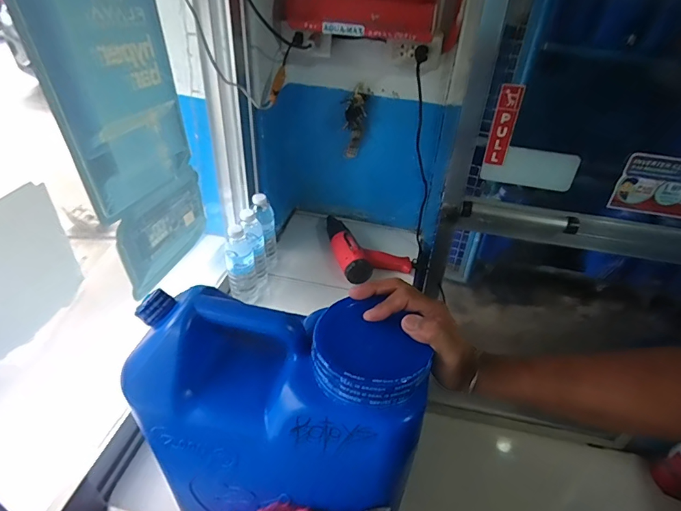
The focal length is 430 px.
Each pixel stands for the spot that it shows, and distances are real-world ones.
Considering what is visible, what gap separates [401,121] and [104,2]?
2.188 ft

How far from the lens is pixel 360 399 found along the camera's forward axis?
1.278 feet

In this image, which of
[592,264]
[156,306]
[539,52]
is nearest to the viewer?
[156,306]

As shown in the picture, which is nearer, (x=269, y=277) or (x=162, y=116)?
(x=162, y=116)

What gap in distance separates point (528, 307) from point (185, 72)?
1.928 m

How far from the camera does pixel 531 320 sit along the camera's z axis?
7.196ft

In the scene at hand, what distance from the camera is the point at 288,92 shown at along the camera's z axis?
1106 mm

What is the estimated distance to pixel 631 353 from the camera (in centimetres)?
40.9

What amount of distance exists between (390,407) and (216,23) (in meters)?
0.770

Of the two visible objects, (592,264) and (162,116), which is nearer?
(162,116)

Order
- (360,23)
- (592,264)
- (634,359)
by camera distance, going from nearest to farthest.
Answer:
(634,359)
(360,23)
(592,264)

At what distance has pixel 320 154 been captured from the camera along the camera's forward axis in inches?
47.27

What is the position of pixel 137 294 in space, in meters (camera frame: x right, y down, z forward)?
(-0.319, 0.061, 0.696)

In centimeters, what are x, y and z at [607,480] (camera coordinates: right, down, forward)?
(103.2, 86.9, 159.4)

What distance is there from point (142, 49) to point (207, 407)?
1.589 ft

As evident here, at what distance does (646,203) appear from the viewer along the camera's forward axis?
1.003 m

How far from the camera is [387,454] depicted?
0.420 m

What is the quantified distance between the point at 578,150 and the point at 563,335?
94.4 cm

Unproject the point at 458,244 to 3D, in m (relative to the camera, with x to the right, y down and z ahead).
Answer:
(0.619, -0.059, 2.207)

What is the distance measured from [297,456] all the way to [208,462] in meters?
0.109

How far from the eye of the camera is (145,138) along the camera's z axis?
2.150 feet

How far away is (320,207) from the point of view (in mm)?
1327

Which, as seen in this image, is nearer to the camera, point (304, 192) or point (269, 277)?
point (269, 277)
